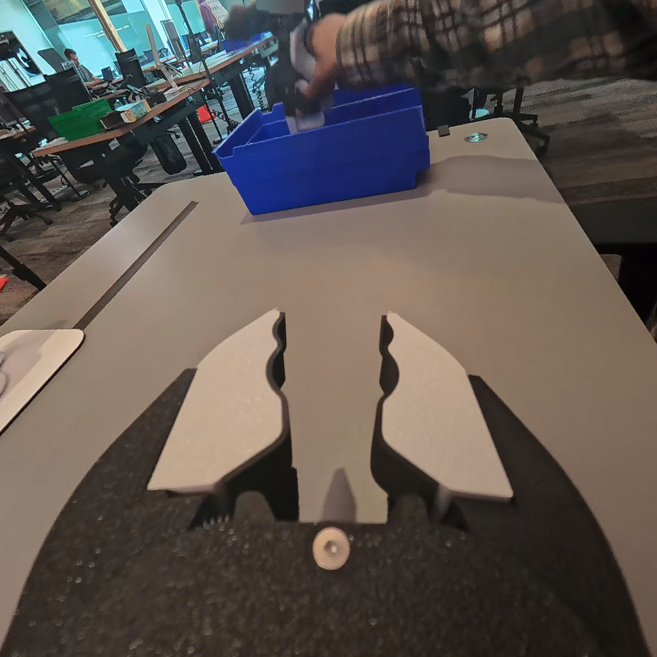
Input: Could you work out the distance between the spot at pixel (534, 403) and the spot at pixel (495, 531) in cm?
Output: 18.4 cm.
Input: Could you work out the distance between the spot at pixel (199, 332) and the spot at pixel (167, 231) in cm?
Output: 31.6 cm.
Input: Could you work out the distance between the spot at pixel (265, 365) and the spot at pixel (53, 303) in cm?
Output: 55.0 cm.
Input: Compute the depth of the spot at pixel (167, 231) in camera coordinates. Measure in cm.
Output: 55.9 cm.
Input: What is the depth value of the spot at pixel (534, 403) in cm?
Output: 20.1 cm.
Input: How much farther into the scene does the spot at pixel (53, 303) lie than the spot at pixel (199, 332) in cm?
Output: 13.1 cm.
